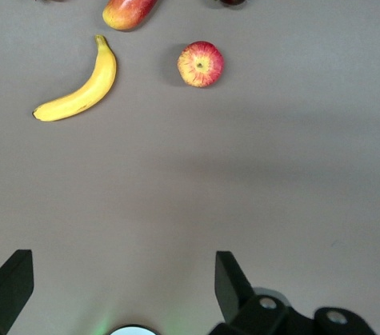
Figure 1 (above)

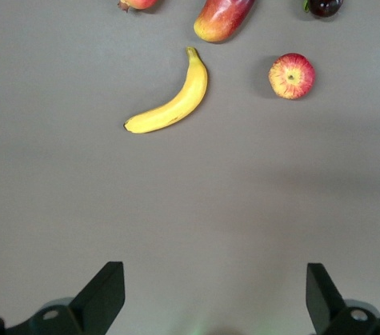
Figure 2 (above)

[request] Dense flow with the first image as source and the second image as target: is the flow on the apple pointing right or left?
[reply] right
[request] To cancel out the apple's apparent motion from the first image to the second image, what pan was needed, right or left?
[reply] right
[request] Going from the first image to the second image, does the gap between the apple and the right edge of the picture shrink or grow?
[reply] shrink
